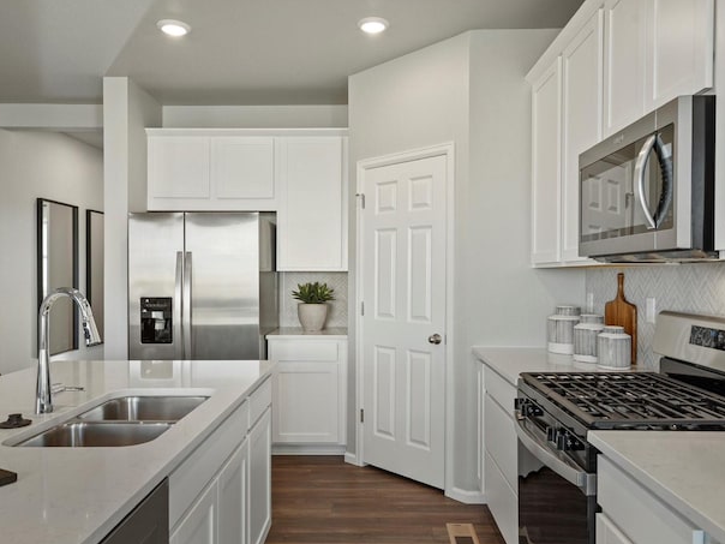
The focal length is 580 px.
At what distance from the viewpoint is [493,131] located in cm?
334

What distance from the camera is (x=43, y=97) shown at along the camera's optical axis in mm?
4770

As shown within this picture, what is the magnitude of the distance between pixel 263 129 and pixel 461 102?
1735mm

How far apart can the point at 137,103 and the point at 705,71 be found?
3.91 metres

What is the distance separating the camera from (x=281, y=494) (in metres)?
3.48

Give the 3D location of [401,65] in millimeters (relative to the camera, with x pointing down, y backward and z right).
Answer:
(-1329, -3779, 251)

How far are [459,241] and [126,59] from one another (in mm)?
2501

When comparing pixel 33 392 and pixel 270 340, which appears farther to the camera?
pixel 270 340

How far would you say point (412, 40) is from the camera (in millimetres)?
3514

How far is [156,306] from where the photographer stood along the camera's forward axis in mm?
4098

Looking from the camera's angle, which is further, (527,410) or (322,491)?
(322,491)

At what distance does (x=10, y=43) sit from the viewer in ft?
11.8

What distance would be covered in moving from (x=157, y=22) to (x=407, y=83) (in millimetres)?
1515

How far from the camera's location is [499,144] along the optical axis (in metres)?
3.34

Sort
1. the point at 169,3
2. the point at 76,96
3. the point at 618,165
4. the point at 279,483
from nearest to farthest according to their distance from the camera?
the point at 618,165, the point at 169,3, the point at 279,483, the point at 76,96

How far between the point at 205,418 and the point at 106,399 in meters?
0.58

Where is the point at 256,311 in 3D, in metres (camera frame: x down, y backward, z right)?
(0.28, -4.07, -0.74)

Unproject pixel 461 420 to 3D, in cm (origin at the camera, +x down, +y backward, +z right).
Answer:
(87, -340, 58)

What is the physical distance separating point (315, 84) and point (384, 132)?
842mm

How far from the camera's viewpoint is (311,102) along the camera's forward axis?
4.84 m

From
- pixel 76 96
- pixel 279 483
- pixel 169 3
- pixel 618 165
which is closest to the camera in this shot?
pixel 618 165

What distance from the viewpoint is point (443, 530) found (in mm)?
2973

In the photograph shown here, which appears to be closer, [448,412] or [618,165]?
[618,165]
